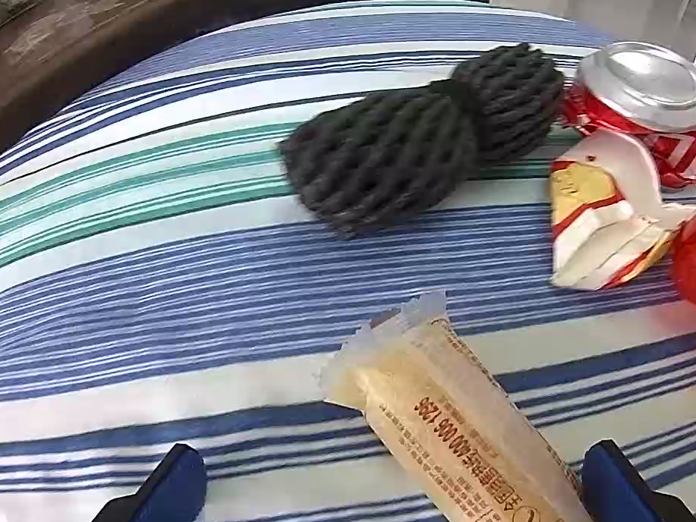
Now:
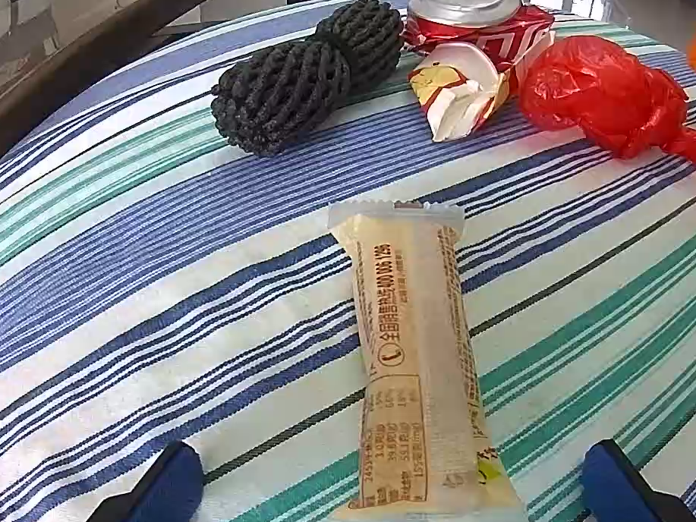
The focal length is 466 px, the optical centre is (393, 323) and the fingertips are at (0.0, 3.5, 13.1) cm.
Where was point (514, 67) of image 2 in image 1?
[684, 209]
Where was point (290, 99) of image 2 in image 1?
[379, 186]
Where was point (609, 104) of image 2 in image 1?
out of view
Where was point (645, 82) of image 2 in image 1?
out of view
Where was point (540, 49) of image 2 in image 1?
out of view
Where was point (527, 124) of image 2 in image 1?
[671, 286]
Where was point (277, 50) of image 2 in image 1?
[382, 105]
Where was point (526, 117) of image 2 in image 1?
[674, 281]
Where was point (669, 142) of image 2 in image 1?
out of view
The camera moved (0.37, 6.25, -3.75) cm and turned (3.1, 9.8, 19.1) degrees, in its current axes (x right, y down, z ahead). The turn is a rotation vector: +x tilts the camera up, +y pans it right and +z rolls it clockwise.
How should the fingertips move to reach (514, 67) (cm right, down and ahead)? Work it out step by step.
In image 1: (684, 209)
Lens distortion: too large to triangulate
Depth ~ 17.7 cm
Right of the camera ~ 5.3 cm
Down from the camera ~ -11.2 cm
From the fingertips = (right, down, depth) - fingertips = (5.3, -11.2, 17.7) - (0.0, 3.5, 13.1) = (5.3, -14.7, 4.6) cm
Between the fingers? no
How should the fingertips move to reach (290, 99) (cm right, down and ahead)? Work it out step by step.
In image 1: (379, 186)
Lens distortion: too large to triangulate
Depth ~ 16.1 cm
Right of the camera ~ -4.0 cm
Down from the camera ~ -8.6 cm
From the fingertips = (right, down, depth) - fingertips = (-4.0, -8.6, 16.1) - (0.0, 3.5, 13.1) = (-4.0, -12.1, 3.0) cm
Between the fingers? no
